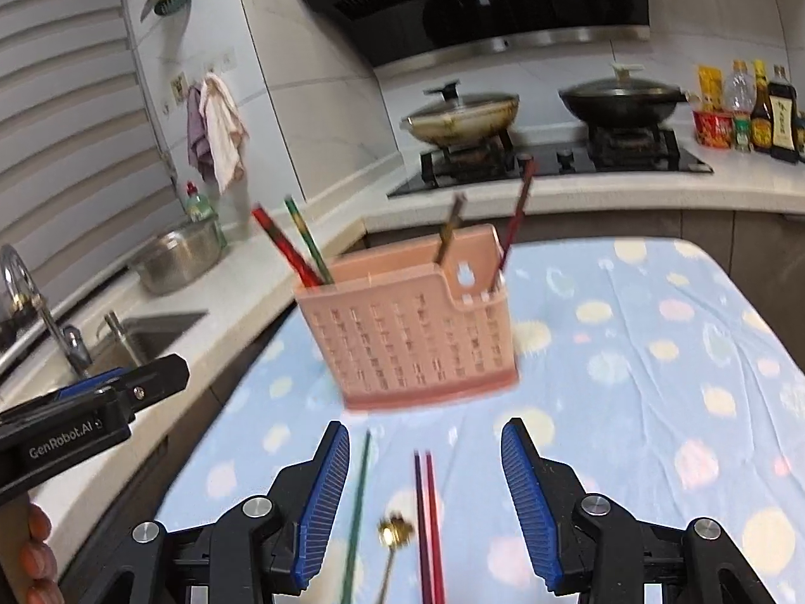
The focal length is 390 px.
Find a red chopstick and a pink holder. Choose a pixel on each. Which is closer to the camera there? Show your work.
Red chopstick: pixel (420, 501), depth ~ 29.8 cm
Pink holder: pixel (406, 329), depth ~ 34.8 cm
Compare the depths: 29.8 < 34.8
Closer to the camera: red chopstick
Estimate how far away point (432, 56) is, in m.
1.021
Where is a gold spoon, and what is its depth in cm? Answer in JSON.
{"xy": [396, 530], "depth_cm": 27.4}
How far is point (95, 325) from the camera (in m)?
0.740
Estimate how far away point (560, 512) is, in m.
0.077
